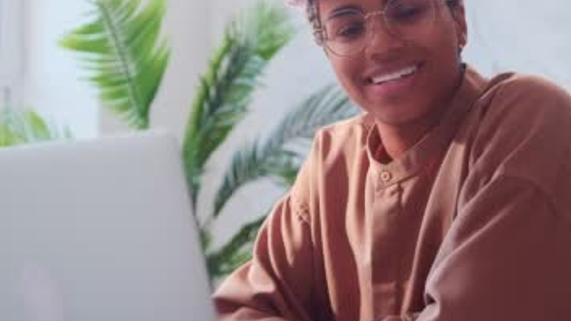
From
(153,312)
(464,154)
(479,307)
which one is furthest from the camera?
(464,154)

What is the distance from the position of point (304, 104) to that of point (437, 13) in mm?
1467

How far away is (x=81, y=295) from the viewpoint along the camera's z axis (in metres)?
0.77

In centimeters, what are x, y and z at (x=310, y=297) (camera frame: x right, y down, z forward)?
(4, 21, 154)

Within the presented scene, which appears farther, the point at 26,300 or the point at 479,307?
the point at 479,307

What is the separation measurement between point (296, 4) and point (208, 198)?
2120mm

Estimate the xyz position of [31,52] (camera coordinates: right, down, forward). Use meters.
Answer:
(-0.88, -0.37, 3.54)

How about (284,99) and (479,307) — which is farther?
(284,99)

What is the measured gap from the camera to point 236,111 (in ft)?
9.47

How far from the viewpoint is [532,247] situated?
115cm

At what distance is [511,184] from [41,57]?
102 inches

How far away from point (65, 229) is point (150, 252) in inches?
3.5

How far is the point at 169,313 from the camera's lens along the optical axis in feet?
2.35

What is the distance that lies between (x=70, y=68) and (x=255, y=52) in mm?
823

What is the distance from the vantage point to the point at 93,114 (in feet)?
10.8

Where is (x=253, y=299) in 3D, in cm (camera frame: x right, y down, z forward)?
(-5, 20, 147)

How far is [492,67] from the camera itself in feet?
8.87

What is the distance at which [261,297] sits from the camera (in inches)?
57.8

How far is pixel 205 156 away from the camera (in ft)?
9.53

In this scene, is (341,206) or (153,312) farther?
(341,206)

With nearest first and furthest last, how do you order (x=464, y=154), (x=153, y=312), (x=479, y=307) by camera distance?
1. (x=153, y=312)
2. (x=479, y=307)
3. (x=464, y=154)

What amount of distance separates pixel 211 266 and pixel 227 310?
139cm

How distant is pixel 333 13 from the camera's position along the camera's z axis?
1432 mm
